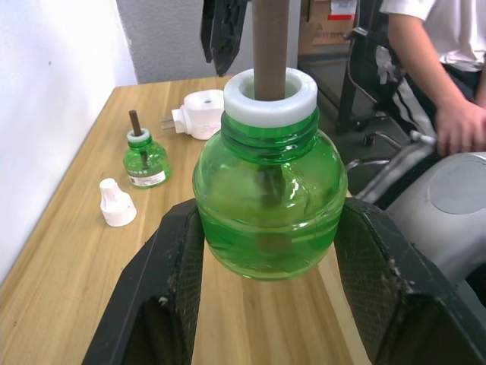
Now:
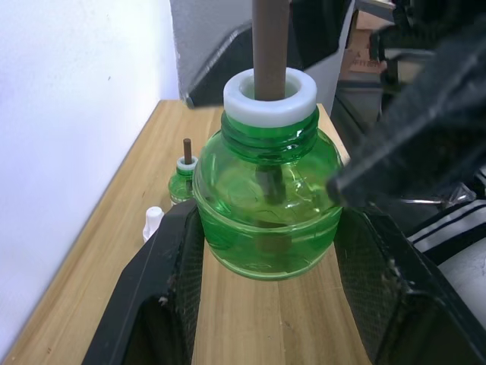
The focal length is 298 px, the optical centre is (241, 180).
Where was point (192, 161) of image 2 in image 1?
[142, 133]
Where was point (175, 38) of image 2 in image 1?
[124, 23]
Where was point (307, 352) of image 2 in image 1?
[263, 288]
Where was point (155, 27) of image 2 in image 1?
[97, 12]
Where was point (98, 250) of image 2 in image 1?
[59, 230]
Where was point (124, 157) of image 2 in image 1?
[80, 144]
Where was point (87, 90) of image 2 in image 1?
[26, 75]
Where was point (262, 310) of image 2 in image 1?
hidden
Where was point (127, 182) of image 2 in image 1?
[85, 165]
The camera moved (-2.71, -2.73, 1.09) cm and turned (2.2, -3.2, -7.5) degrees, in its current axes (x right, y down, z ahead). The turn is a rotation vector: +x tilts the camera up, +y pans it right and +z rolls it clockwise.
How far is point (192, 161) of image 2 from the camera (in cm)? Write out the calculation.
In image 1: (142, 133)
Lens distortion: small
Corrected for the turn = (142, 133) rotated by (-2.2, 3.2, 7.5) degrees = (167, 134)
Shift in y = 134 − 161 = -27 px
Pixels from centre = 134 − 180 = -46 px
Depth = (focal length × move down − pixels from centre × move ahead) ÷ shift = (298 × (-2.73) − (-46) × 1.09) ÷ (-27) = (-813.54 − (-50.14)) ÷ (-27) = -763.4 ÷ (-27) = 28.3 cm
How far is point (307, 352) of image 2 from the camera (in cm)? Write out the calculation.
In image 1: (263, 288)
Lens distortion: small
Corrected for the turn = (263, 288) rotated by (-2.2, 3.2, 7.5) degrees = (265, 305)
Shift in y = 305 − 352 = -47 px
Pixels from centre = 305 − 180 = 125 px
Depth = (focal length × move down − pixels from centre × move ahead) ÷ shift = (298 × (-2.73) − 125 × 1.09) ÷ (-47) = (-813.54 − 136.25) ÷ (-47) = -949.79 ÷ (-47) = 20.2 cm
